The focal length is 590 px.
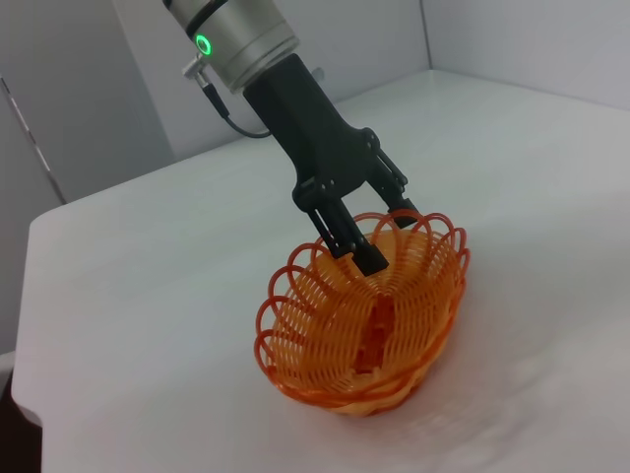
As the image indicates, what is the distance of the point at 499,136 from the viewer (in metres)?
0.568

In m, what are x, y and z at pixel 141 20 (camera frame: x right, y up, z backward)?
(-0.212, 0.256, -0.709)

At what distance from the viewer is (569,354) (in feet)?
0.990

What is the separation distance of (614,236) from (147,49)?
572mm

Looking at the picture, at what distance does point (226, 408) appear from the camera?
13.10 inches

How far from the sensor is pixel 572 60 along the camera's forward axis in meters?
0.593

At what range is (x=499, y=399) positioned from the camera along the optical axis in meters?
0.288

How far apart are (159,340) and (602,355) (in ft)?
0.906

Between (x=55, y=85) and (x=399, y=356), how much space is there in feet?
2.805

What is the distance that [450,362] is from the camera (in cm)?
31.9

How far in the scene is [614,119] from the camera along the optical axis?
1.747 feet

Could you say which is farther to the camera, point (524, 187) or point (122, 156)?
point (122, 156)

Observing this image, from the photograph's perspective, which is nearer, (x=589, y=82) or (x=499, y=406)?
(x=499, y=406)

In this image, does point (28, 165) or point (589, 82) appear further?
point (28, 165)

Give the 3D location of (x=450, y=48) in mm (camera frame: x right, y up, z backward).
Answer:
(170, 250, -793)

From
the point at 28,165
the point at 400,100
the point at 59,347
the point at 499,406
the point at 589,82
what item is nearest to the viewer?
the point at 499,406

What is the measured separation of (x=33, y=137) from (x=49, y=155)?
3.8 cm

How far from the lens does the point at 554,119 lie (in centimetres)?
56.9

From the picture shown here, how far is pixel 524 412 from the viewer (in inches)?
10.93

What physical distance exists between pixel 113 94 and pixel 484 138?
2.152 feet

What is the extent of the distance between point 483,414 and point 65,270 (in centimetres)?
42.7

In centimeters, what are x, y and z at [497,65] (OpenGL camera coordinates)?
(20.8, 20.4, -71.0)

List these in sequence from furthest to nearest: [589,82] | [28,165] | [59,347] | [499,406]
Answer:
1. [28,165]
2. [589,82]
3. [59,347]
4. [499,406]
